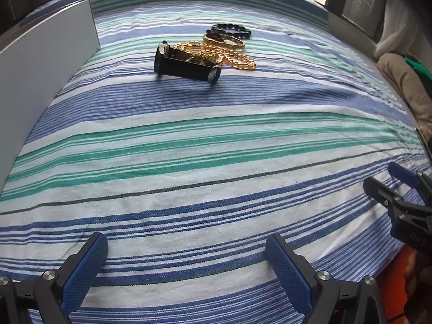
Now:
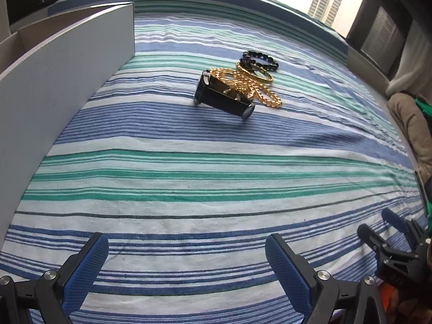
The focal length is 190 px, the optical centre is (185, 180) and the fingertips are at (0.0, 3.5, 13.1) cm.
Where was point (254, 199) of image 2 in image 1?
[228, 163]
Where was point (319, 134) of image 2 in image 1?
[302, 90]
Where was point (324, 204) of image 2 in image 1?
[320, 163]
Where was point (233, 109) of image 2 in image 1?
[198, 75]
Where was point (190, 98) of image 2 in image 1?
[153, 74]
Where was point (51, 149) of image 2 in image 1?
[22, 149]
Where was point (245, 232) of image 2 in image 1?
[220, 203]
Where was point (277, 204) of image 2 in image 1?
[259, 166]
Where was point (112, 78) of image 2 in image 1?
[78, 73]
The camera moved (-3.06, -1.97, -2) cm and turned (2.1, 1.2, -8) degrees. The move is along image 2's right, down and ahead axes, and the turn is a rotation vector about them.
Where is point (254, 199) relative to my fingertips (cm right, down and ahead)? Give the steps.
In image 1: (228, 163)
Lens distortion: too large to triangulate
Depth ≈ 16.0 cm
Right of the camera ≈ 6.1 cm
Down from the camera ≈ 1.7 cm
Offset = (right, down, depth) - fingertips = (6.1, 1.7, 16.0) - (0.0, 3.5, 13.1) = (6.1, -1.8, 2.9) cm
Is that point where the fingertips would close? no
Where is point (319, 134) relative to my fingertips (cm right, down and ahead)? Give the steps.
In image 1: (302, 90)
Lens distortion: too large to triangulate
Depth ≈ 21.2 cm
Right of the camera ≈ 18.7 cm
Down from the camera ≈ -6.4 cm
Offset = (right, down, depth) - fingertips = (18.7, -6.4, 21.2) - (0.0, 3.5, 13.1) = (18.7, -9.9, 8.1) cm
Is that point where the fingertips would close? no
